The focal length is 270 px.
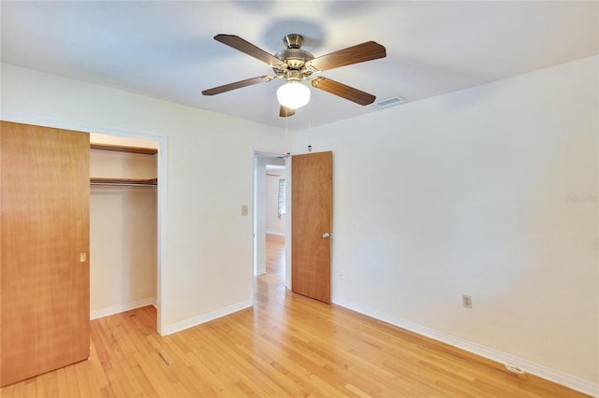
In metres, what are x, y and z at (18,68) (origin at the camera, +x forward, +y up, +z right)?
(2.13, 1.03, -2.22)

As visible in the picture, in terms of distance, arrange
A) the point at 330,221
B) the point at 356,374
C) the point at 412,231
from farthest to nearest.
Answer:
the point at 330,221 > the point at 412,231 > the point at 356,374

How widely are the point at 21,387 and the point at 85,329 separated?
1.64 ft

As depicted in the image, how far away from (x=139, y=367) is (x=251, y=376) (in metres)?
0.99

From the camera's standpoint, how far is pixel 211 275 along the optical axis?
331 cm

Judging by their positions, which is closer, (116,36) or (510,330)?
(116,36)

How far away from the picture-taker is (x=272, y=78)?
5.71 feet

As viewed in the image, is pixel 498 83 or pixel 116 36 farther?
pixel 498 83

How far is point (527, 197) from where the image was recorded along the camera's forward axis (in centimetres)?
230

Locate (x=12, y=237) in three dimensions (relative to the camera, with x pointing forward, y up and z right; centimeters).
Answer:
(214, -31, -227)

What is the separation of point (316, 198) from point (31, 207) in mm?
2976

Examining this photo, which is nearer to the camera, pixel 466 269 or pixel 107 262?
pixel 466 269

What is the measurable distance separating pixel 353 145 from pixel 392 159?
1.95ft

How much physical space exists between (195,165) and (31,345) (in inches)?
82.3

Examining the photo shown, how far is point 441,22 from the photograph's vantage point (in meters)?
1.60

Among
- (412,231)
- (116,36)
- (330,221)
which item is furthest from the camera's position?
(330,221)

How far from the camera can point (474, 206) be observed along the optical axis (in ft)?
8.50

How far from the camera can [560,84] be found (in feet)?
7.05

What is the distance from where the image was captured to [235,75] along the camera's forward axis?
225 centimetres

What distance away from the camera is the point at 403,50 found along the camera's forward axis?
6.29 ft

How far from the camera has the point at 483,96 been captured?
251cm

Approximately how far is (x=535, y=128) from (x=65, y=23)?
345cm

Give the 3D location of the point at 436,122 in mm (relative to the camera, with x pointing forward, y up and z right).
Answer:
(2828, 796, 1431)
